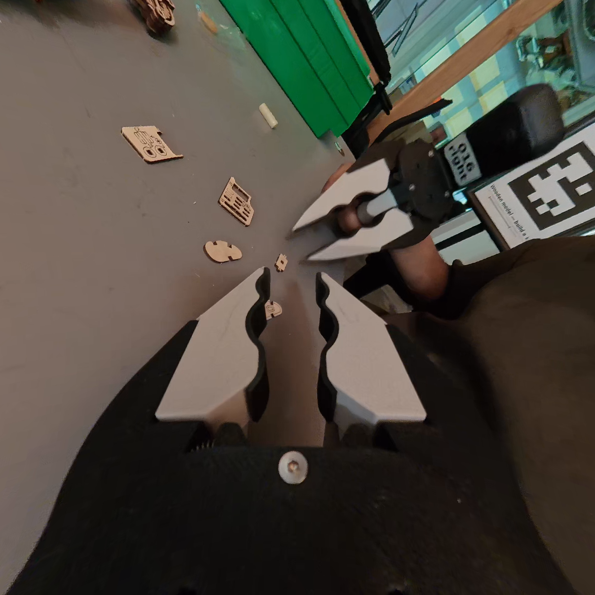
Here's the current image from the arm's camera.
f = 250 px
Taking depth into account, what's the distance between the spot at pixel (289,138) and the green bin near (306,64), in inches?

4.7 in

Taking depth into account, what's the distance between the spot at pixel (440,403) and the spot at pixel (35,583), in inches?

3.4 in

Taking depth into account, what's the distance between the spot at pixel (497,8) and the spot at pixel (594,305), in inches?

252.4 in

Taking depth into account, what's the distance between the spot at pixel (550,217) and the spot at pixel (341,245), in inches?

29.1 in

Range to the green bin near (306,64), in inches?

13.8 in

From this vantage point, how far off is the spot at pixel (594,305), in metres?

0.228 m

